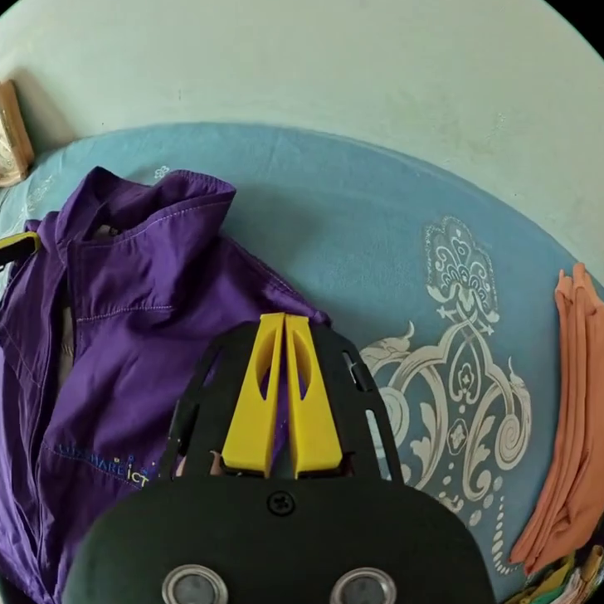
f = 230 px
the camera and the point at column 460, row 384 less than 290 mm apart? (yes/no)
yes
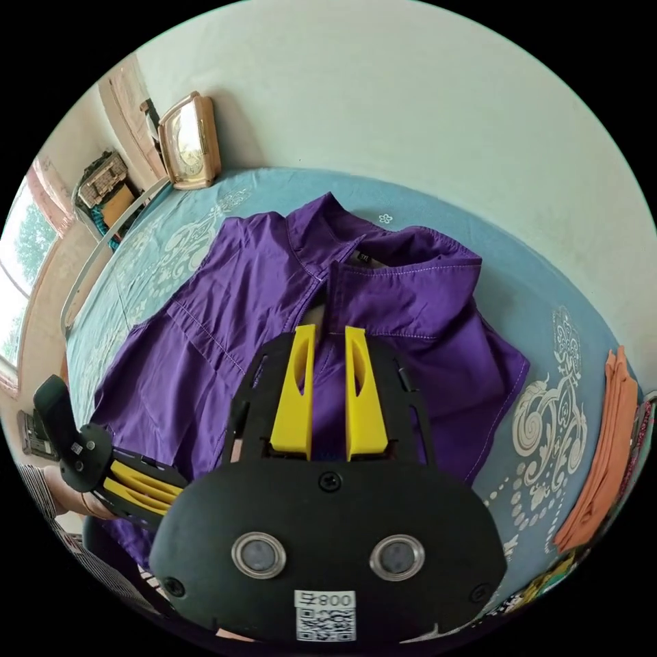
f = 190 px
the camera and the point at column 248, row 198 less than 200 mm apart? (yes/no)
no
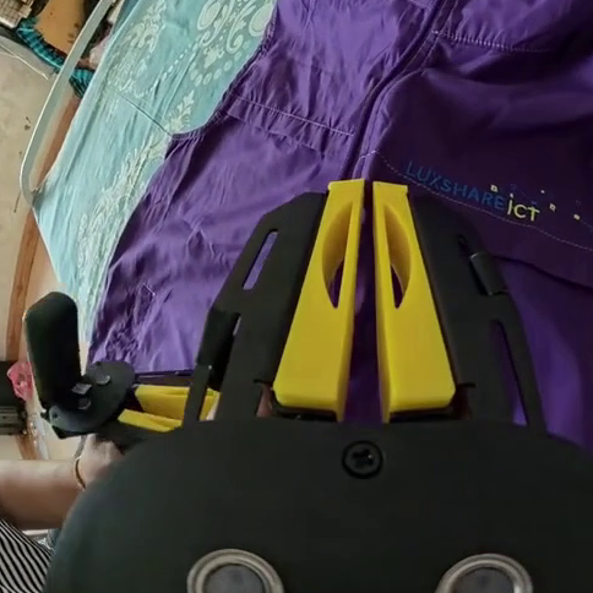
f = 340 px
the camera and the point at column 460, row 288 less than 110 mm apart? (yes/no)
yes
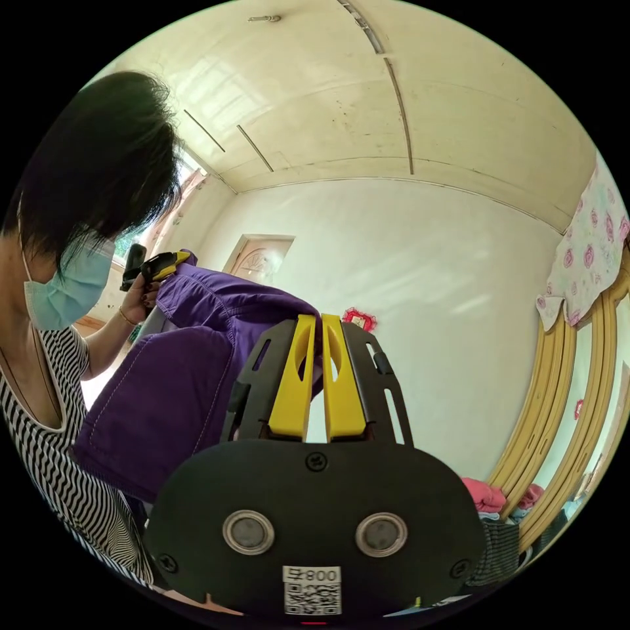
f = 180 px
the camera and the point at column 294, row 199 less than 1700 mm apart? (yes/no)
no
